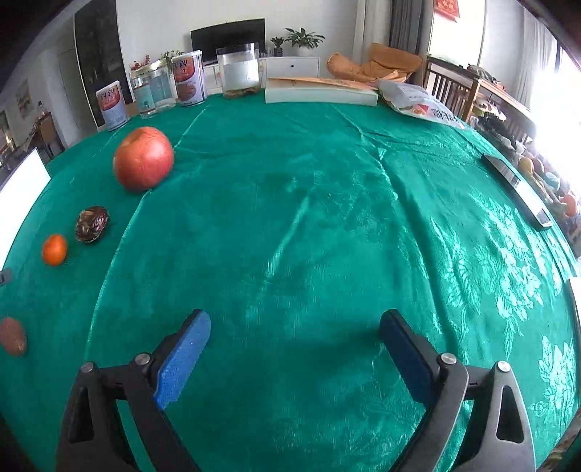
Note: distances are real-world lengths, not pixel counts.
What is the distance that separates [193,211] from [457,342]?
0.21 m

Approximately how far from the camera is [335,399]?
9.0 centimetres

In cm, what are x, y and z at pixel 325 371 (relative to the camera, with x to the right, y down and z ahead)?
(1.6, 6.1, 10.0)

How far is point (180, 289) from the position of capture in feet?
0.41

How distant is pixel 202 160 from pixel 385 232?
19.3cm

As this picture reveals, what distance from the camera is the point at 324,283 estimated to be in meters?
0.13

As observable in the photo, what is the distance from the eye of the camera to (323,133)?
0.800 feet

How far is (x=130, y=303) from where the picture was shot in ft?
0.38

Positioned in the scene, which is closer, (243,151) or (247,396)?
(247,396)

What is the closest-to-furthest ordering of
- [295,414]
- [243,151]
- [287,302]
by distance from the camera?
1. [295,414]
2. [287,302]
3. [243,151]

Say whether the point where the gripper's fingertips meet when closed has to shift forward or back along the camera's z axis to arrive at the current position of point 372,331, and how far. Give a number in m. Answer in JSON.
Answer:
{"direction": "back", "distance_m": 0.018}

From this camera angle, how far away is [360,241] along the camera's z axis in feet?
0.48

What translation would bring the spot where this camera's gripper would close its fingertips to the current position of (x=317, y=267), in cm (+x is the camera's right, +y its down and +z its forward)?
(1.3, -2.6, 0.6)

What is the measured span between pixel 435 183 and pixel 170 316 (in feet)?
0.85

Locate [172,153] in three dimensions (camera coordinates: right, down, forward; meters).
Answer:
(-0.122, -0.097, 0.186)

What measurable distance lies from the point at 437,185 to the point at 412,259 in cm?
11.3

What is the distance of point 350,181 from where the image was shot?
0.19 metres

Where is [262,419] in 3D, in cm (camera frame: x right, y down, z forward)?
(-1.5, 8.2, 8.4)

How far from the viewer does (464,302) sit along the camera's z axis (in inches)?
4.62

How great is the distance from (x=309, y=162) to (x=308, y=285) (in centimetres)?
12.8

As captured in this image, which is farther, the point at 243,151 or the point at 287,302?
the point at 243,151

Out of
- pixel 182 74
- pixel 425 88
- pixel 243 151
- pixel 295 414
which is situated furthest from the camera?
pixel 425 88

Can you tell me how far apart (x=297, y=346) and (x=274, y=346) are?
1.2cm

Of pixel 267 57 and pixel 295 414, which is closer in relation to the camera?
pixel 295 414

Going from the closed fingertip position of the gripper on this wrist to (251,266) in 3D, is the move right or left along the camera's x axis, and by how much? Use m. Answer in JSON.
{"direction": "left", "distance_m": 0.027}

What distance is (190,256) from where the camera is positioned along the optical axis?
5.50 inches

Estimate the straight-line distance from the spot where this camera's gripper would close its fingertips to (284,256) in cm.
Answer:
3.5
